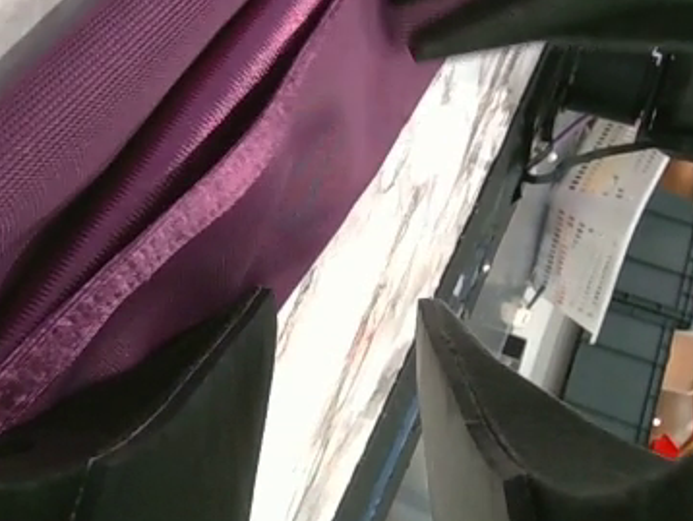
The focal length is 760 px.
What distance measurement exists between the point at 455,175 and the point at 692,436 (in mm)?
2432

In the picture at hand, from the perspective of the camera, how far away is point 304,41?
11.9 cm

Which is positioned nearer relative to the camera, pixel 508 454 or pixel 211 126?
pixel 508 454

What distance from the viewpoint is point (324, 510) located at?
0.312 meters

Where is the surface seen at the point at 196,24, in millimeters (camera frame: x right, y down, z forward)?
(-19, -30, 96)

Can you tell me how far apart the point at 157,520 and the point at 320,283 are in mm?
128

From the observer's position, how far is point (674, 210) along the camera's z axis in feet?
9.514

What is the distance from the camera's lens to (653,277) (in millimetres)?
2752

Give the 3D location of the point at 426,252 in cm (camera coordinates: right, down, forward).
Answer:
(3.6, -0.4, 33.6)

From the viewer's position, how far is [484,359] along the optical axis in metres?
0.107

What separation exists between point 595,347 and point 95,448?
8.867 ft

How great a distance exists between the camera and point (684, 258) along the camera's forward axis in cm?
279.7

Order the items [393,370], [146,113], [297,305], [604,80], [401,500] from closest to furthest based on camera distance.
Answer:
[146,113] < [297,305] < [393,370] < [401,500] < [604,80]

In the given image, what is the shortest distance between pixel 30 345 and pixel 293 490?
0.181 m

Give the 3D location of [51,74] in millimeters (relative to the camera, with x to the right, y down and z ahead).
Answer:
(-32, -20, 82)

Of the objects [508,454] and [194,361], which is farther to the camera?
[194,361]

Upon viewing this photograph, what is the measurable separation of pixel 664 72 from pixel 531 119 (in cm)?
11.1

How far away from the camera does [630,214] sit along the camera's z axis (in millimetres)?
838

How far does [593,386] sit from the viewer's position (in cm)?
254.8

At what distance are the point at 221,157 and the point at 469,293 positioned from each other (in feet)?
1.316

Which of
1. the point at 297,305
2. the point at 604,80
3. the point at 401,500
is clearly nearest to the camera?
the point at 297,305

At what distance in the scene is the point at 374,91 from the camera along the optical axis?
164mm

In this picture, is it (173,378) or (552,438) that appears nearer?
(552,438)
